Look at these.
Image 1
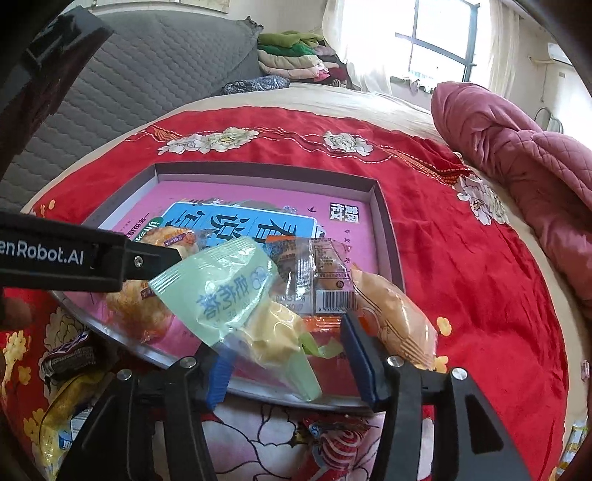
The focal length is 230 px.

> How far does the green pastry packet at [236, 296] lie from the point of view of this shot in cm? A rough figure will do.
10 cm
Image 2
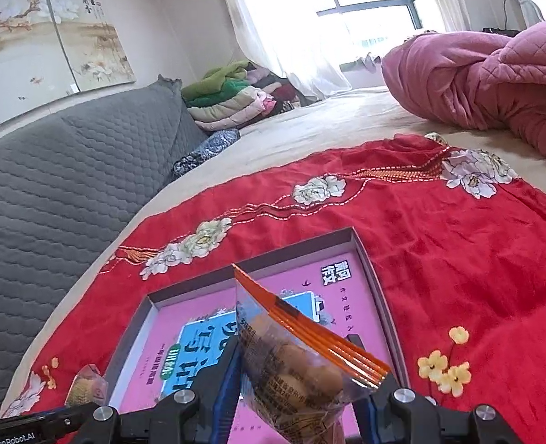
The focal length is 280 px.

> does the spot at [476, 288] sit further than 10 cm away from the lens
yes
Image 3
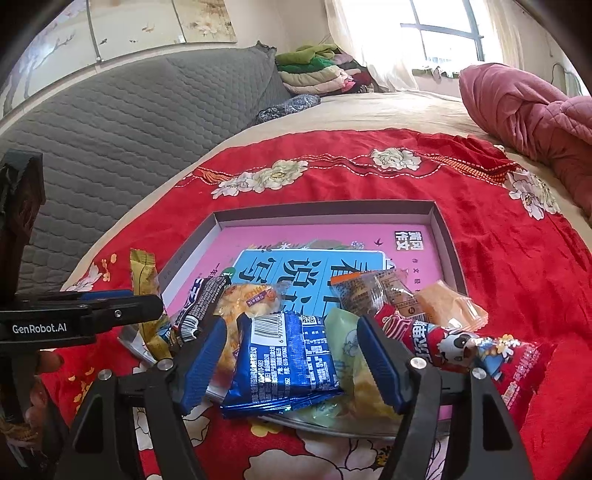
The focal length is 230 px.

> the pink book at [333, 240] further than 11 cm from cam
yes
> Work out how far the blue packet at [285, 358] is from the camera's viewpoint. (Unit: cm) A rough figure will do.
12 cm
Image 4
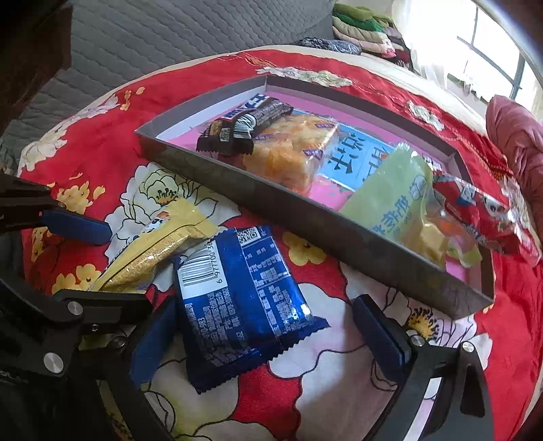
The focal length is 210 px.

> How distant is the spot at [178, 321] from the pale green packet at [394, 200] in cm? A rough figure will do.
14 cm
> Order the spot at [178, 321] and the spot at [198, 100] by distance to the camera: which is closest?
the spot at [178, 321]
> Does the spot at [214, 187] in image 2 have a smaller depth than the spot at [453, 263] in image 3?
no
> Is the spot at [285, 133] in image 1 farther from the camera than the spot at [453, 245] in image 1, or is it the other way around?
the spot at [285, 133] in image 1
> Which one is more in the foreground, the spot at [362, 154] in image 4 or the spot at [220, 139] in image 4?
the spot at [220, 139] in image 4
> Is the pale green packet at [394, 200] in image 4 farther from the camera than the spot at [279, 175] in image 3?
no
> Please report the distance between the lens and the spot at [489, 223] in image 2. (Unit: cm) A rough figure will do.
26 cm
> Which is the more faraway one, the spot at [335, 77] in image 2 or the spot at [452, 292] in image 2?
the spot at [335, 77] in image 2
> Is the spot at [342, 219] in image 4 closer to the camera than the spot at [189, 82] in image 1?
yes
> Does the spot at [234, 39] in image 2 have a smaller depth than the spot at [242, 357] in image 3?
no
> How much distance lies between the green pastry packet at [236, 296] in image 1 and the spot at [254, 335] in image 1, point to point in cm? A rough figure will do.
2 cm
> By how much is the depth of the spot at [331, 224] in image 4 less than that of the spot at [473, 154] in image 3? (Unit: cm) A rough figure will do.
18 cm
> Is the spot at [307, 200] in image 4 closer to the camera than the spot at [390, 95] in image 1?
yes
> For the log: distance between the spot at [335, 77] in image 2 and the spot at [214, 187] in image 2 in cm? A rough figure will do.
211 cm
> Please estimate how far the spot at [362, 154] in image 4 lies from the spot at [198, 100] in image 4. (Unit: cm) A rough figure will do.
18 cm
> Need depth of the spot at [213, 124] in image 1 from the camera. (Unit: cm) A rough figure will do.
45 cm
